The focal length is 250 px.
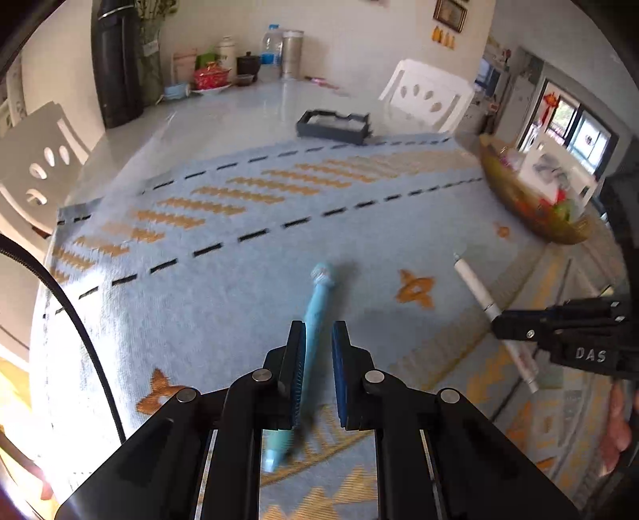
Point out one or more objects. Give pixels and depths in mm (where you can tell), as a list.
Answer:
- blue patterned cloth (240, 280): 173 mm
- white pen (473, 280): 186 mm
- light blue pen (316, 304): 166 mm
- dark grey tray (334, 126)

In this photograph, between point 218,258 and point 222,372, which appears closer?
point 222,372

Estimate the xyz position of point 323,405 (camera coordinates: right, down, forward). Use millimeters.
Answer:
(4, 81, 128)

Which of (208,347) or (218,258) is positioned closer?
(208,347)

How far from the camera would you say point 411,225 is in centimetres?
23.5

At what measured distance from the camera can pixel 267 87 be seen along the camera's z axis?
0.57 metres

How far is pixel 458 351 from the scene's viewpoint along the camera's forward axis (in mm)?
156

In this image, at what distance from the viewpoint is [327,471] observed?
10.3 centimetres

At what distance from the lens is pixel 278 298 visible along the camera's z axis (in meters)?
0.17

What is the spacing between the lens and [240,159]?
0.28 meters

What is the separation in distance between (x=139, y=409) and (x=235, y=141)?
0.34m

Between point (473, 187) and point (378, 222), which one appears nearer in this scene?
point (378, 222)

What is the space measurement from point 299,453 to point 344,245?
0.525ft

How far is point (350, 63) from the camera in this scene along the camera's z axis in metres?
0.74

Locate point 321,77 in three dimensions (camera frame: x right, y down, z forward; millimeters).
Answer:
(21, -741, 748)

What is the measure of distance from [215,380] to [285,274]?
0.297ft

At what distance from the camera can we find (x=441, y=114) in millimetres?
595

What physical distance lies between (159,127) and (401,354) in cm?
54.3
